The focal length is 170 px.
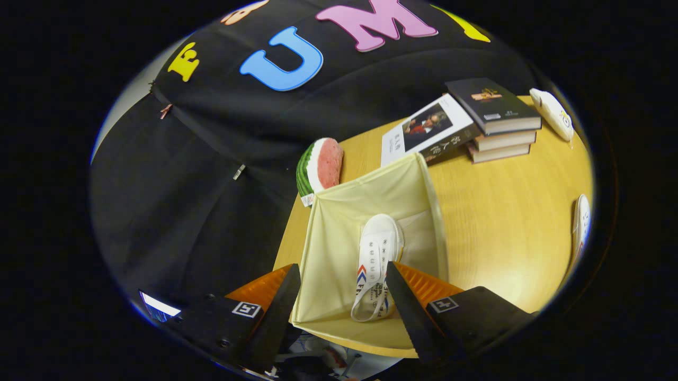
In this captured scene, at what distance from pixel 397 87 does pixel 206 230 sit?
1.174 m

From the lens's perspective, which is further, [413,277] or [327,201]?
[327,201]

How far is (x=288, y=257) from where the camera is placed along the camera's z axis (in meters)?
0.586

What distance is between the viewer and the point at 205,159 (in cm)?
74.1

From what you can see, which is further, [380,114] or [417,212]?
[380,114]

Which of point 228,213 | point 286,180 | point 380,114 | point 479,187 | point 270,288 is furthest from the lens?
point 286,180

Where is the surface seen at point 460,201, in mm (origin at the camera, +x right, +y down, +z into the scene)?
(240, 10, 301)

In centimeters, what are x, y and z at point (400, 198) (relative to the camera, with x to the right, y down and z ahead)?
(9.8, 0.1, 28.7)

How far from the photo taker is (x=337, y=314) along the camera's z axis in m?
0.243

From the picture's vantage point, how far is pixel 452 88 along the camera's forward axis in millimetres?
315

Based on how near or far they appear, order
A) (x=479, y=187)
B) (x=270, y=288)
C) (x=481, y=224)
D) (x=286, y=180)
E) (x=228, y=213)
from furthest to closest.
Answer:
(x=286, y=180), (x=228, y=213), (x=479, y=187), (x=481, y=224), (x=270, y=288)

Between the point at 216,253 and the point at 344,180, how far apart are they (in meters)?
0.814

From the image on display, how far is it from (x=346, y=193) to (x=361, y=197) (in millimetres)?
27

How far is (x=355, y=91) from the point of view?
55.8 cm

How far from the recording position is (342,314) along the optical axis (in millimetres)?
251

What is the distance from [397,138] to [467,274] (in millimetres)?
416

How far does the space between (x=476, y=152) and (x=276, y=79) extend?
0.749 meters

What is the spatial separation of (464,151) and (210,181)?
1131mm

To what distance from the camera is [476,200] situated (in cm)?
27.6

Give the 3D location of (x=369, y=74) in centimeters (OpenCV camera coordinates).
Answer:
(9.5, -51.9, 48.1)

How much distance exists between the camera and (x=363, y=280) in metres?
0.302

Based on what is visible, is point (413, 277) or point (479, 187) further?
point (479, 187)

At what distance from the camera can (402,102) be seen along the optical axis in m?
0.566
